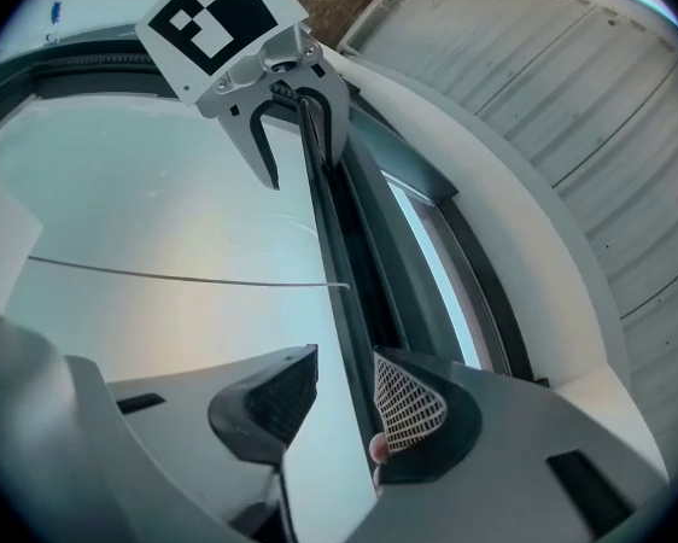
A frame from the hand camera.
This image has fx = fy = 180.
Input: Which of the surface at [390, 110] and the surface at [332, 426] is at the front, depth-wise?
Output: The surface at [332, 426]
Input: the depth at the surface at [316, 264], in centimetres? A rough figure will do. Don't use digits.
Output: Twenty-three centimetres
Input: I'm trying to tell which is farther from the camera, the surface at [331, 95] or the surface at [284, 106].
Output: The surface at [284, 106]
